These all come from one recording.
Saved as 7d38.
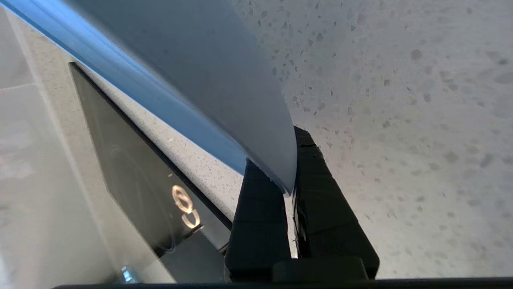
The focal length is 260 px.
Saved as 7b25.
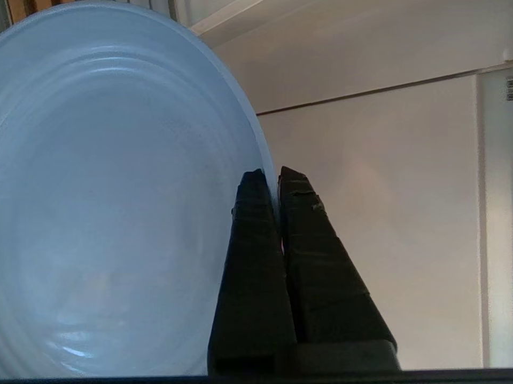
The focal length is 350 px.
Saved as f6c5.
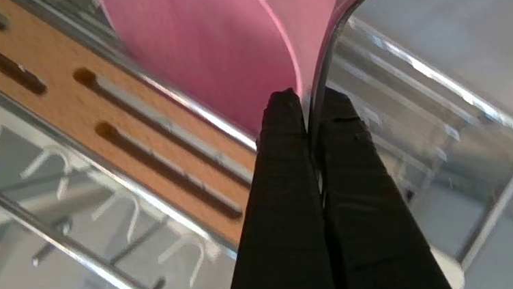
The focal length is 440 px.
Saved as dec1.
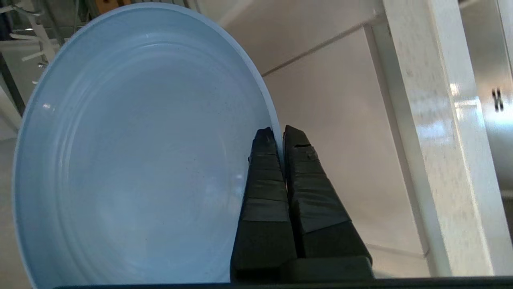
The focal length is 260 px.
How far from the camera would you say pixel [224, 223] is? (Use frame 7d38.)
approx. 24.7 cm

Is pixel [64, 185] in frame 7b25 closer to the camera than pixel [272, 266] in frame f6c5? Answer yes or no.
no

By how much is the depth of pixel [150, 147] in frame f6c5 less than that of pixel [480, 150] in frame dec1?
4.8 cm

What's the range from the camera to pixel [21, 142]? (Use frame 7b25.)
approx. 19.4 cm

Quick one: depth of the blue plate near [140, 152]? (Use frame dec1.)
approx. 19.7 cm

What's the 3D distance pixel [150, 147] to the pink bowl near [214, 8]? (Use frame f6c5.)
approx. 8.8 cm

